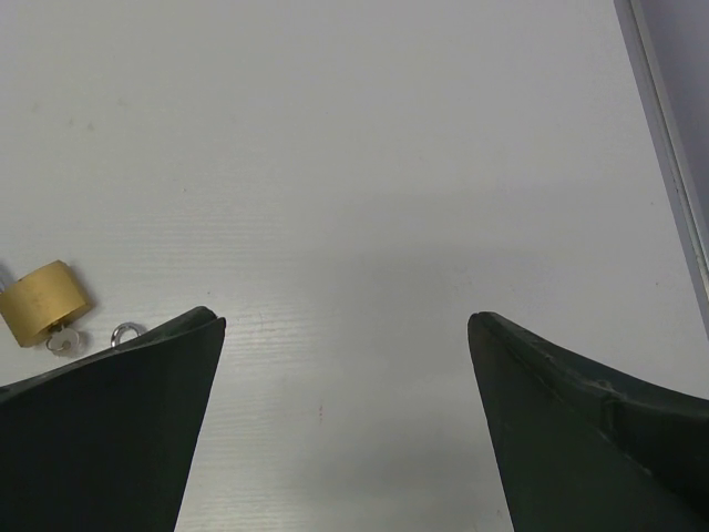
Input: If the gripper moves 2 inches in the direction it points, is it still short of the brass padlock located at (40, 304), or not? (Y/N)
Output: Y.
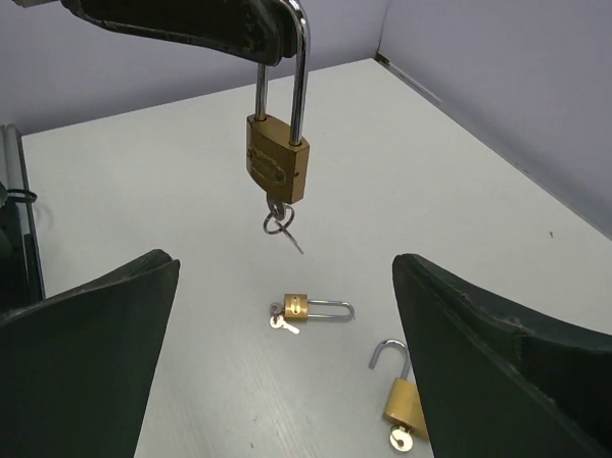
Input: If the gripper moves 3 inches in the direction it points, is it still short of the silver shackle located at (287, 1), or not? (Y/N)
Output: N.
